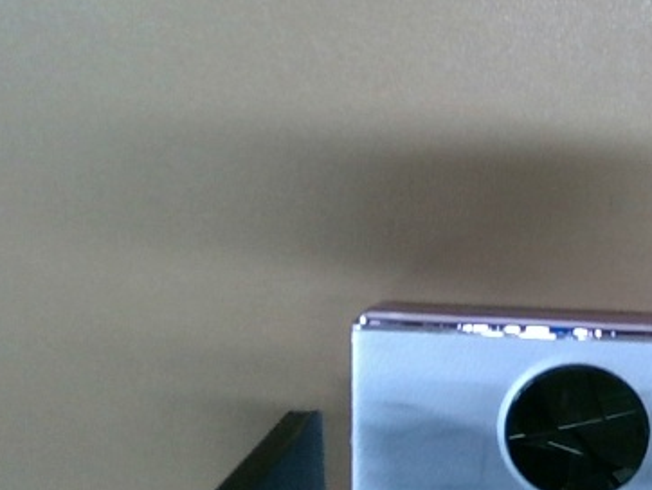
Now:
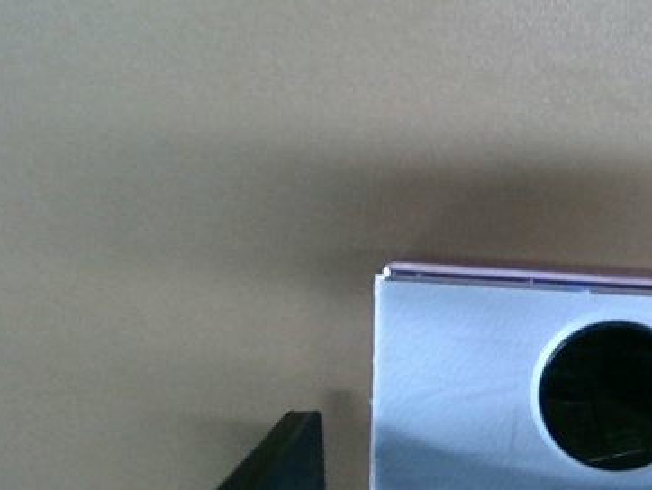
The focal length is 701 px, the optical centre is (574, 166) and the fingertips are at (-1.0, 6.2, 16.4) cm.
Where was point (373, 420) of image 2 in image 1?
[354, 454]
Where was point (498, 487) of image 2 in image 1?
out of view
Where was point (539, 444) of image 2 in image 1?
[506, 477]
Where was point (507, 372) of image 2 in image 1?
[475, 412]
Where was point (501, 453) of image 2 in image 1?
[472, 485]
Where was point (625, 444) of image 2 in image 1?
[587, 474]
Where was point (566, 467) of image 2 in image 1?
out of view
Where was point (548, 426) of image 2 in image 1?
[515, 460]
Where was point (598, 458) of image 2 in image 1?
[562, 488]
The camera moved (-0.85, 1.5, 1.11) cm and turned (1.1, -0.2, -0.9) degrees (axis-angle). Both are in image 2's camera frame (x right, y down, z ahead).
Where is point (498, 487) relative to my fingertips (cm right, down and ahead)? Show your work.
In image 1: out of view, so can't triangulate
Estimated depth ≈ 14.6 cm
Right of the camera = (x − centre x) × depth / focal length = (498 − 574) × 14.6 / 701 = -1.6 cm
Down from the camera = (y − centre y) × depth / focal length = (487 − 166) × 14.6 / 701 = 6.7 cm
Offset = (right, down, depth) − fingertips = (-1.6, 6.7, 14.6) − (-1.0, 6.2, 16.4) = (-0.6, 0.5, -1.8) cm
Is that point where the fingertips would close? yes
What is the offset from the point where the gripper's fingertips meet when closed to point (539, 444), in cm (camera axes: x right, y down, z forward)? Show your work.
In image 1: (506, 477)
Lens distortion: small
Without the rotation = (506, 477) rotated by (-1.1, 0.2, 0.9) degrees = (503, 492)
Disparity in y = 492 − 444 = 48 px
Pixels from centre = 492 − 166 = 326 px
Depth = (focal length × move down − pixels from centre × move ahead) / disparity = (701 × 1.5 − 326 × 1.11) / 48 = (1051.5 − 361.86) / 48 = 689.64 / 48 = 14.4 cm
Right of the camera = (x − centre x) × depth / focal length = (539 − 574) × 14.4 / 701 = -0.7 cm
Down from the camera = (y − centre y) × depth / focal length = (444 − 166) × 14.4 / 701 = 5.7 cm
Offset = (right, down, depth) − fingertips = (-0.7, 5.7, 14.4) − (-1.0, 6.2, 16.4) = (0.3, -0.5, -2.0) cm
Is that point where the fingertips would close? yes
